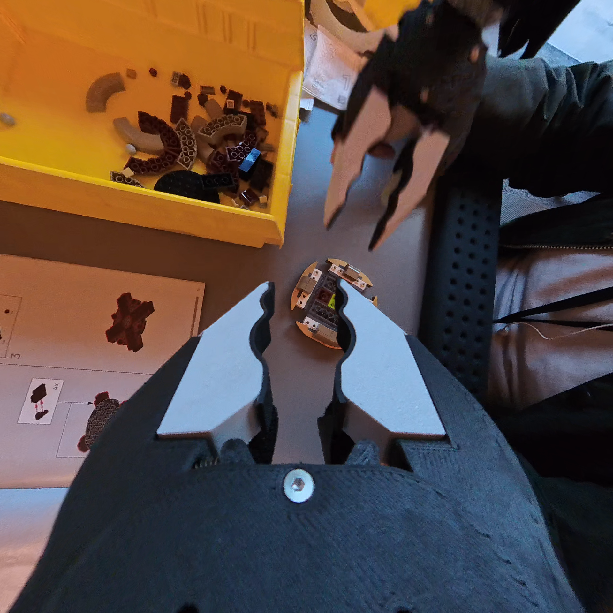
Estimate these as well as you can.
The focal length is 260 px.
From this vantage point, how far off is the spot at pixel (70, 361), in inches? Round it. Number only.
9
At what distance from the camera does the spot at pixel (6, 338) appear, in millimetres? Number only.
225
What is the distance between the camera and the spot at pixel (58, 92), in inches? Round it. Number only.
10
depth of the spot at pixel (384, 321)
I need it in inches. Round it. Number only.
4
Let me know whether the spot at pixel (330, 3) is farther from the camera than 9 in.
Yep
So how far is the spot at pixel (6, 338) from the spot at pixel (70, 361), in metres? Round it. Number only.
0.05
